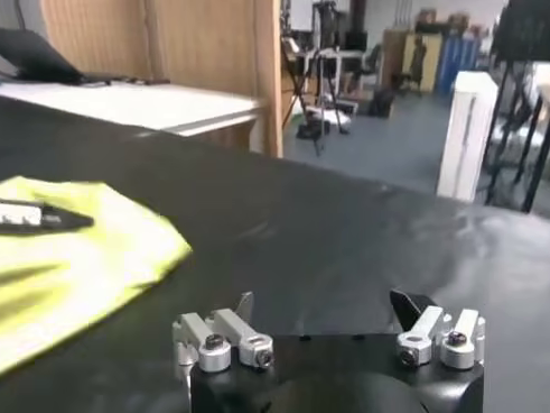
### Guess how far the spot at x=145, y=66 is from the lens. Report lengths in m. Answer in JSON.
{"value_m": 2.33}

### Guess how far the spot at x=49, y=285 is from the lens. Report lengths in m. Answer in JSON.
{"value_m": 0.32}

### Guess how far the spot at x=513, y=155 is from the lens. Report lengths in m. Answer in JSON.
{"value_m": 3.21}

